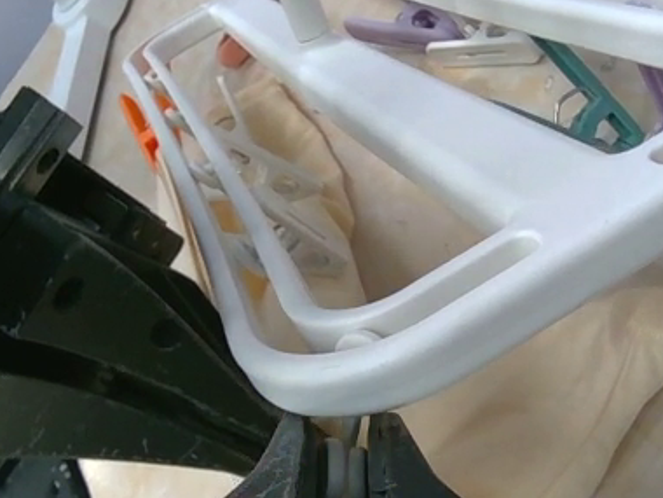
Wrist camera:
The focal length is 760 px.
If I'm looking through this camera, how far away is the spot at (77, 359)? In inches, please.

6.5

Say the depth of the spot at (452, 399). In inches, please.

9.3

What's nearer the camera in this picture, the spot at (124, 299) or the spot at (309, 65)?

spot at (124, 299)

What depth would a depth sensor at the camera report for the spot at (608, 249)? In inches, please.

4.9

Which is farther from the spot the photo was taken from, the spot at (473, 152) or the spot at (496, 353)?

spot at (473, 152)

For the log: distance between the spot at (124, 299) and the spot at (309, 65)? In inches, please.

4.1

